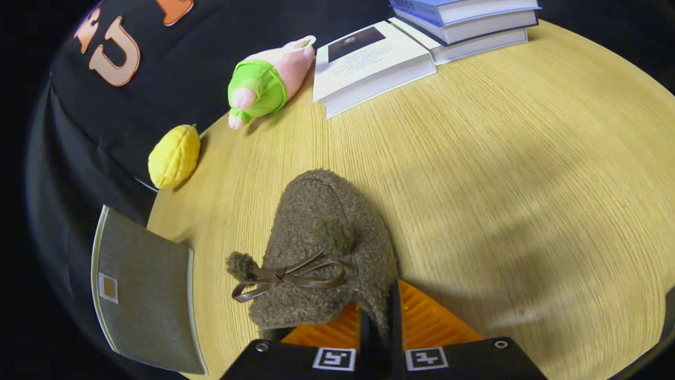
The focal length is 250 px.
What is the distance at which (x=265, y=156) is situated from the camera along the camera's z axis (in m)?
0.360

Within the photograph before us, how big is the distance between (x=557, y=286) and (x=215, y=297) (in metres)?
0.369

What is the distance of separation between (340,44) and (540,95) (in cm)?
37.0

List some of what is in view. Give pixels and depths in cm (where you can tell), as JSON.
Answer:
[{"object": "grey fabric storage box", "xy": [146, 297]}, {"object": "yellow lemon-like toy", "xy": [174, 156], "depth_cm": 49.4}, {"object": "green-and-pink plush toy", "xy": [266, 83], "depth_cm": 35.4}, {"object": "fuzzy olive-brown slipper", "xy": [323, 244]}, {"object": "single book", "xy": [368, 64], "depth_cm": 28.8}, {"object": "wooden table", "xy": [533, 165], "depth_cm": 14.8}]

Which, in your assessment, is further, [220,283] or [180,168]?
[180,168]

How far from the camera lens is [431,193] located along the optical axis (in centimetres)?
18.9

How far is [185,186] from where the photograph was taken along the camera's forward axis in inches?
20.58

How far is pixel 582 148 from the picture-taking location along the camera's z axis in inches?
4.89

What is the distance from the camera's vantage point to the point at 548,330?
86 millimetres

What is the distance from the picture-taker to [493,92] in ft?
0.660

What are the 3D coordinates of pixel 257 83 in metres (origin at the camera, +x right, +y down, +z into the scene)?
(-0.133, -0.187, 0.343)

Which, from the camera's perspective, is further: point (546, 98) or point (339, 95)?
point (339, 95)

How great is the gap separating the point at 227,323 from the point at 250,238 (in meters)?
0.135

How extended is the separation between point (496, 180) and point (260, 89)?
35.6 cm

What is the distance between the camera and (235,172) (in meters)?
0.390

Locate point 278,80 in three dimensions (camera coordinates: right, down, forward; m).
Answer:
(-0.106, -0.206, 0.367)

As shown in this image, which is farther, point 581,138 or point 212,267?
point 212,267

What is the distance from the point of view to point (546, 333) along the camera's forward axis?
8.6 centimetres
